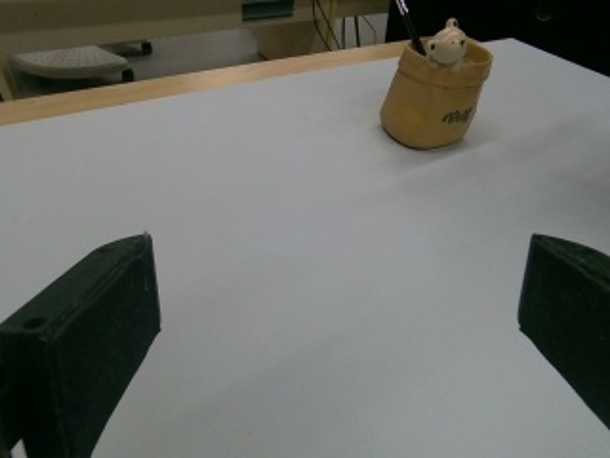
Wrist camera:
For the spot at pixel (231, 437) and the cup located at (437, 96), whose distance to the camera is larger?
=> Out of the spot at pixel (231, 437) and the cup located at (437, 96), the one further from the camera is the cup located at (437, 96).
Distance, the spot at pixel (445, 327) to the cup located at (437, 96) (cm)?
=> The 3D distance between the spot at pixel (445, 327) and the cup located at (437, 96) comes to 20.0 centimetres.
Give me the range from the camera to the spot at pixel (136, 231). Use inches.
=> The distance from the camera to the spot at pixel (136, 231) is 10.6 inches.
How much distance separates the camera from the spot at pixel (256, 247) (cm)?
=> The z-distance from the camera to the spot at pixel (256, 247) is 26.9 centimetres.
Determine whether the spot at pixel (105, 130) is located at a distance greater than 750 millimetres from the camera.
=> No
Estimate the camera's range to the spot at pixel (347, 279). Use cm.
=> The range from the camera to the spot at pixel (347, 279) is 25.6 centimetres.
